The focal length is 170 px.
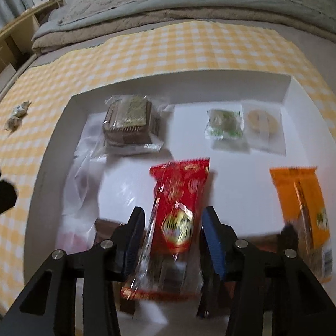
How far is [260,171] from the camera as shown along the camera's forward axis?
162 mm

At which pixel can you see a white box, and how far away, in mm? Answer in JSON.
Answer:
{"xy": [231, 81], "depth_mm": 187}

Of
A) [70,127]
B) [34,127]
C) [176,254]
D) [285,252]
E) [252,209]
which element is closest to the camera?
[285,252]

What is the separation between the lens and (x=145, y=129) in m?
0.171

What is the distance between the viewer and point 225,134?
170 millimetres

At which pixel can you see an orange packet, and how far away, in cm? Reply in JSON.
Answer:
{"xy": [304, 201], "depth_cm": 11.2}

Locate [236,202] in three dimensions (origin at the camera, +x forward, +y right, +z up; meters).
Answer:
(0.153, 0.065, -0.033)

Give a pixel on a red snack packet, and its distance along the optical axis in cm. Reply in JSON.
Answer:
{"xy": [179, 207], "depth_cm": 13.1}

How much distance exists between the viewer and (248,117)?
18.3 cm

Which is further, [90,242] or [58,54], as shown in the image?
[58,54]

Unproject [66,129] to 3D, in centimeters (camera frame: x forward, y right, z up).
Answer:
(19.7, -13.7, 5.1)

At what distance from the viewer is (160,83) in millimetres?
198

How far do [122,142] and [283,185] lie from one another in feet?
0.561

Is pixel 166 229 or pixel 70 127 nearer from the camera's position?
pixel 166 229

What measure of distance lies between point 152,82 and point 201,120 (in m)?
0.079

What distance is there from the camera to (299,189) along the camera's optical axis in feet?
0.389

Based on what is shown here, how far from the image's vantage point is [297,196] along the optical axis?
0.117 meters

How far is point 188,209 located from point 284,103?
0.209m

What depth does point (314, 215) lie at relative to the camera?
0.338 feet

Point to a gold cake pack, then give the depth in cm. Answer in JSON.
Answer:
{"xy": [129, 118], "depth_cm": 17.3}

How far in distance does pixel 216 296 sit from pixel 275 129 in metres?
0.188
